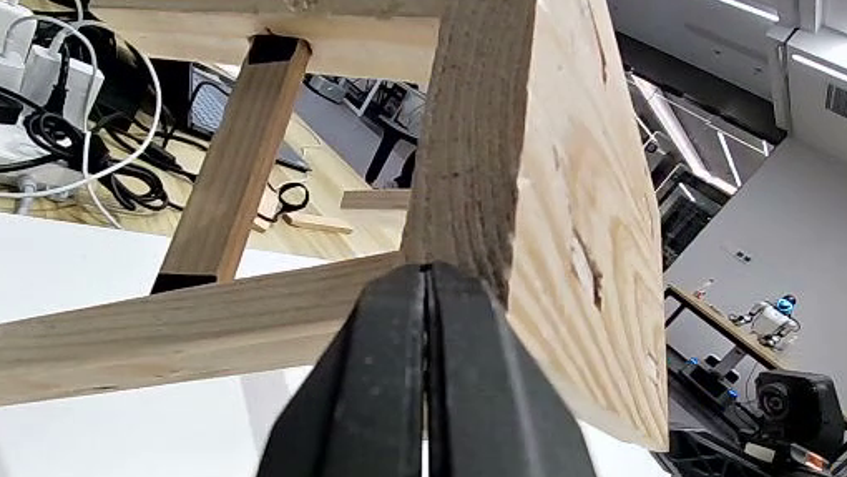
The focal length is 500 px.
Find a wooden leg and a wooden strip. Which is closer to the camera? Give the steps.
Wooden leg: pixel (211, 233), depth ≈ 19.4 cm
Wooden strip: pixel (274, 321), depth ≈ 12.9 cm
Comparison: 12.9 < 19.4
Closer: wooden strip
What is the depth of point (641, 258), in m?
0.22
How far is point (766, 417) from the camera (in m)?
0.34
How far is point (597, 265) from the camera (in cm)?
15.4
